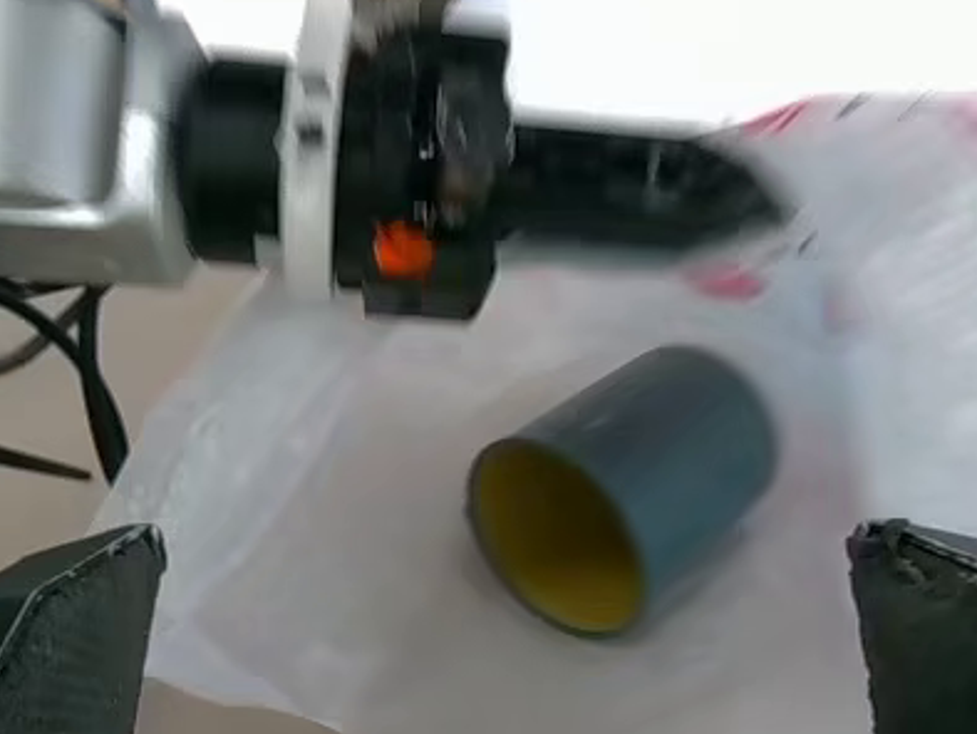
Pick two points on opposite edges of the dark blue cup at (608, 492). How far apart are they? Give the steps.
Actual size ≈ 10.3 cm
Endpoints: (510, 592), (732, 369)
Size in the image = √((732 - 510)² + (592 - 369)²) = 315 px
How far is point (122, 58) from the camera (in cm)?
20.6
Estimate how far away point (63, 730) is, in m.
0.076
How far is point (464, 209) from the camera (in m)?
0.202
